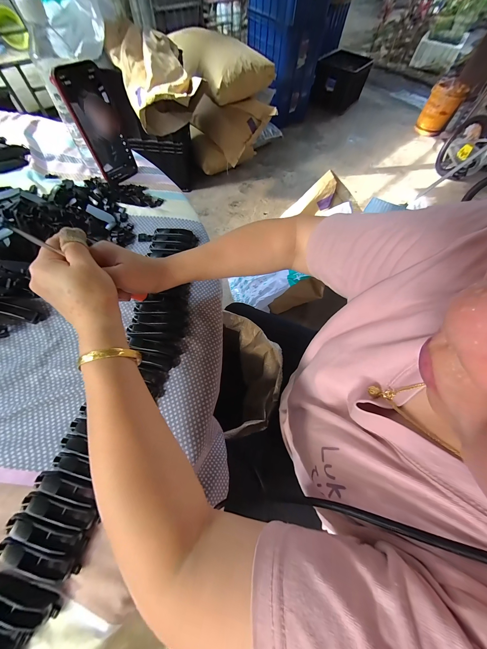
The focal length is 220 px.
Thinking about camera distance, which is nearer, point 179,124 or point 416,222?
point 416,222

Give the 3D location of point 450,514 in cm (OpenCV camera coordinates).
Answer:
(12.0, 11.0, 12.8)

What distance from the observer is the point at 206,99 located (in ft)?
5.154

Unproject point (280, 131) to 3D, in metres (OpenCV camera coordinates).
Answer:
(0.373, -1.922, 2.197)

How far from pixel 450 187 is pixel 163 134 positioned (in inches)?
95.32

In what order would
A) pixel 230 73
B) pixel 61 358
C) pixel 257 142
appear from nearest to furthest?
pixel 61 358, pixel 230 73, pixel 257 142

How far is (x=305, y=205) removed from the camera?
103.6 cm

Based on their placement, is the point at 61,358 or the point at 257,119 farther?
the point at 257,119

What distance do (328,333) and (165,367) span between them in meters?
0.222

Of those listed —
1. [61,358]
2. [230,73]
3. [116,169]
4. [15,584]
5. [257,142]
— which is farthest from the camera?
[257,142]

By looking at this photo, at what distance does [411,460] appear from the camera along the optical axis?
0.516 feet

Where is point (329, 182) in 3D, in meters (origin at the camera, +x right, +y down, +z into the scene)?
(0.373, -0.615, 0.955)

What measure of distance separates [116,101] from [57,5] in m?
0.371

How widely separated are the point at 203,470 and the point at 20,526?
0.188 m

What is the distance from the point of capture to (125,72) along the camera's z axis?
3.791 feet

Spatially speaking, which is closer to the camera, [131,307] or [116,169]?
[131,307]

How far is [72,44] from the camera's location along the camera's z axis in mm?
1163

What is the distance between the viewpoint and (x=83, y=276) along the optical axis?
0.202 m

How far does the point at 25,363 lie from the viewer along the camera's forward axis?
289mm

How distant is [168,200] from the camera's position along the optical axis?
44.9 cm

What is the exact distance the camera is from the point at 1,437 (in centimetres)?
25.2

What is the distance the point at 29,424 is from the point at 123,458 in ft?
0.623

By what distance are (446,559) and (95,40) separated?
82.21 inches
